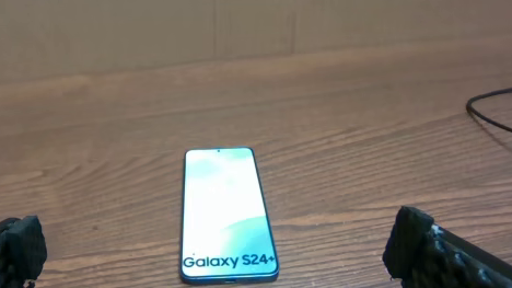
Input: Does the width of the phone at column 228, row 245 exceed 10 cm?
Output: nope
